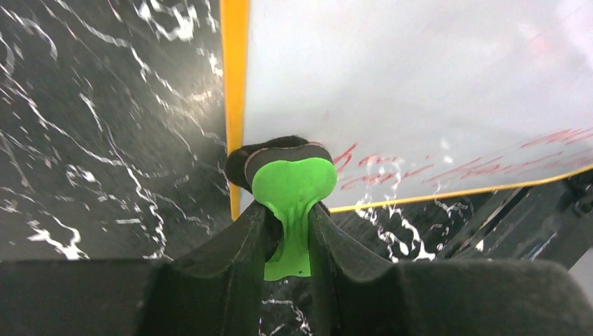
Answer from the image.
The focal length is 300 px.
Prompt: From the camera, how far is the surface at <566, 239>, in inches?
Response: About 13.8 inches.

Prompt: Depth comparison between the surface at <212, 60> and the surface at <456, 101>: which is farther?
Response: The surface at <212, 60>.

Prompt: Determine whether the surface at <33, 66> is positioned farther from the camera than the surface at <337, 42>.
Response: Yes.

